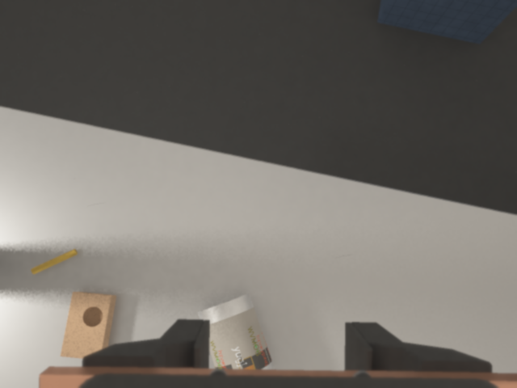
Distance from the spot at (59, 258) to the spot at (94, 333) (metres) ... 0.10
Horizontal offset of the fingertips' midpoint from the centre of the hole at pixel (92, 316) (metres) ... 0.17
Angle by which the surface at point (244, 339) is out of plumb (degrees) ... 71
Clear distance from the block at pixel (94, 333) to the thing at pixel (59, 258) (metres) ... 0.04
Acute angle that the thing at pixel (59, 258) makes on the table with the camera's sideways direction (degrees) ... 26
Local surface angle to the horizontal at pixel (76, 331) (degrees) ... 0
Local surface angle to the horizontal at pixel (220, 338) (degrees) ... 26
